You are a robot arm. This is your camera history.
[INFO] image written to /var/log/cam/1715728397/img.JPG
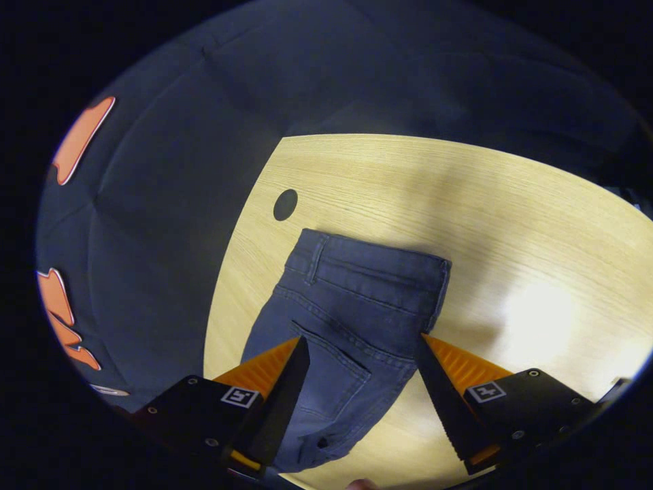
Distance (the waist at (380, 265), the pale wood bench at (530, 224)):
16.2 cm
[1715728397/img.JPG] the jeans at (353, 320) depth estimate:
20.7 cm
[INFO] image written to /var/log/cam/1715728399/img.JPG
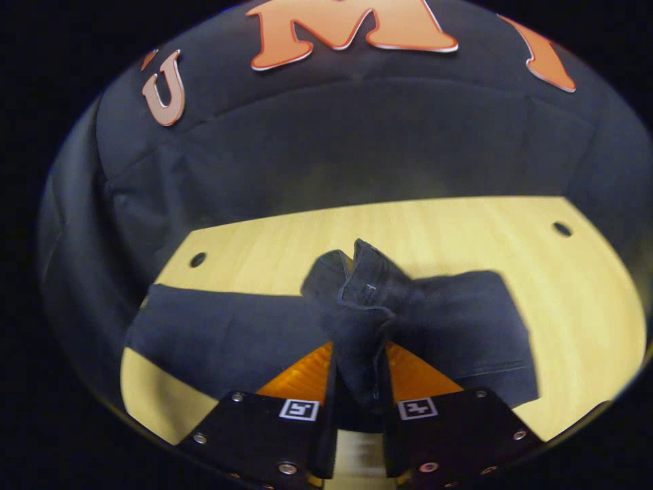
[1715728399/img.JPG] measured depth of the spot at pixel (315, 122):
35.1 cm
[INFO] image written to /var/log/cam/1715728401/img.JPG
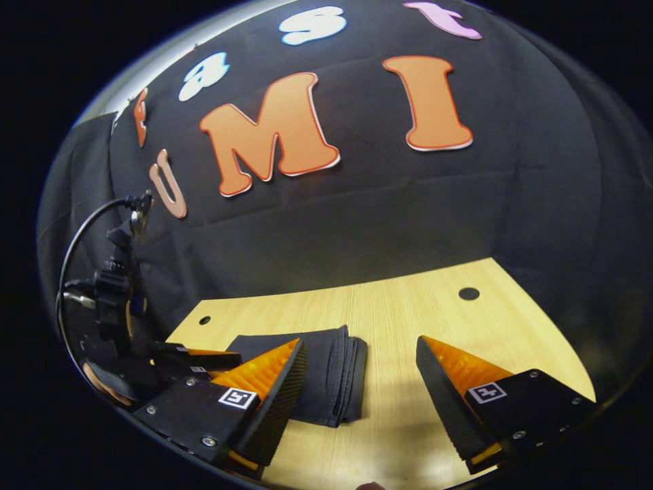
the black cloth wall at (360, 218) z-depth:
55.0 cm
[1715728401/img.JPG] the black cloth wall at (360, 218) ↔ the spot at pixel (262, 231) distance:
28.6 cm
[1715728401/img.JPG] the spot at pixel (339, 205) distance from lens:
54.1 cm
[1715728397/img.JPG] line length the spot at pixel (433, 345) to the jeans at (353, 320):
10.2 cm
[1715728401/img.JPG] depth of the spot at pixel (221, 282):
80.4 cm
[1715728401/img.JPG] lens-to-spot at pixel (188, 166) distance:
55.9 cm
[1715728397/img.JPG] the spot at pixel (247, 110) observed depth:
35.9 cm
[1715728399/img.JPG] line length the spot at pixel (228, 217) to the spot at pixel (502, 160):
69.0 cm
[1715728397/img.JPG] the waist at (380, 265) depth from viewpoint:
20.6 cm
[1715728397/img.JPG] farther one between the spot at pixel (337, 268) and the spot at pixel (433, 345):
The spot at pixel (337, 268)
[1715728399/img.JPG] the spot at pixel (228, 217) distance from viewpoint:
55.0 cm
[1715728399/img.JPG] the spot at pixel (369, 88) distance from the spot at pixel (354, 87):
2.7 cm
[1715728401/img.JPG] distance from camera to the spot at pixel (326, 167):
48.9 cm
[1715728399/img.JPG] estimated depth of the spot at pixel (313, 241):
44.3 cm
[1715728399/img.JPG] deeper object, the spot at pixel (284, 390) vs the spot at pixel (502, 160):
The spot at pixel (502, 160)
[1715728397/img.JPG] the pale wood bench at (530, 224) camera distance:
14.0 cm
